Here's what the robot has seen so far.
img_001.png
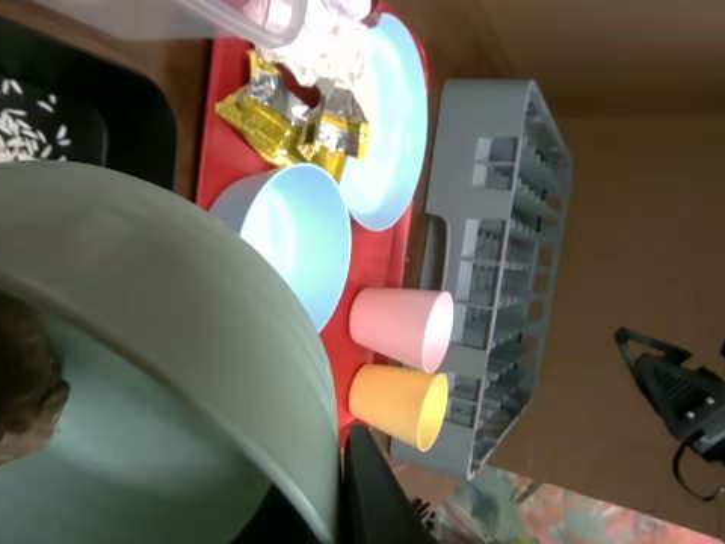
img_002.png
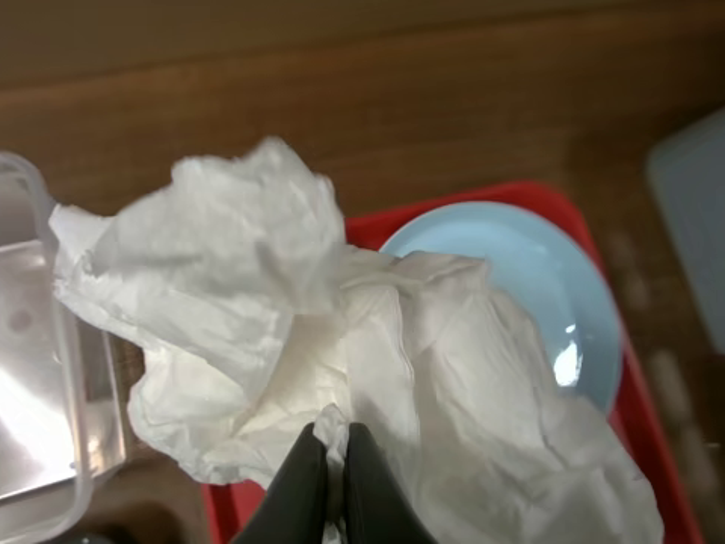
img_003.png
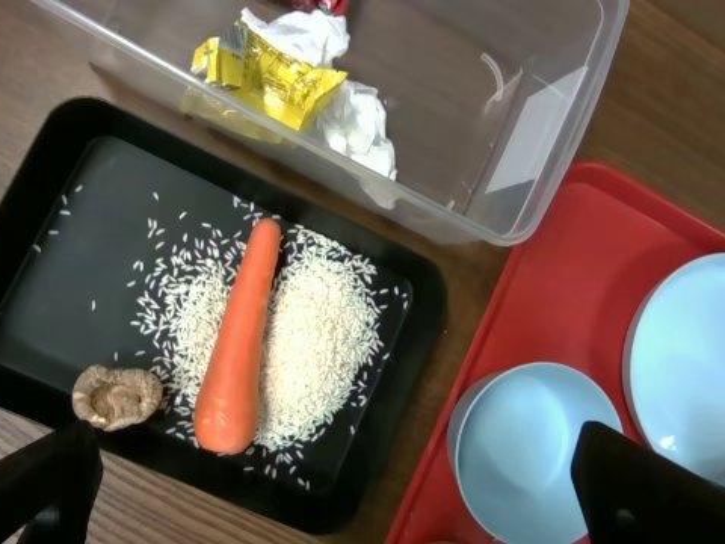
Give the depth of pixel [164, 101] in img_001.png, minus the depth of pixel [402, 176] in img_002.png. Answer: -148 mm
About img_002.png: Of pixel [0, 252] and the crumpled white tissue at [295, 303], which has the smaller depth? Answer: the crumpled white tissue at [295, 303]
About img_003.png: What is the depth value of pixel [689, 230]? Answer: 407 mm
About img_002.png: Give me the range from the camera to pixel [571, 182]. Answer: 381 mm
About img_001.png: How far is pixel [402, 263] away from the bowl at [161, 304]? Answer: 477 mm
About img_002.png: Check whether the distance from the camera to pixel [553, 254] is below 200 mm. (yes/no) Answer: no
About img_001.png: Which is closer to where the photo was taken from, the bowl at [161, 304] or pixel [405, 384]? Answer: the bowl at [161, 304]
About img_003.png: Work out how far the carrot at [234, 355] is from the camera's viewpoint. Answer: 299 mm
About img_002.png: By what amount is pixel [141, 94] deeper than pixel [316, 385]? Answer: 224 mm
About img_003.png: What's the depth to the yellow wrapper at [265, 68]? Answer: 291 mm
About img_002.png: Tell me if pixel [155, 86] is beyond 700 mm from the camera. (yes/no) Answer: no
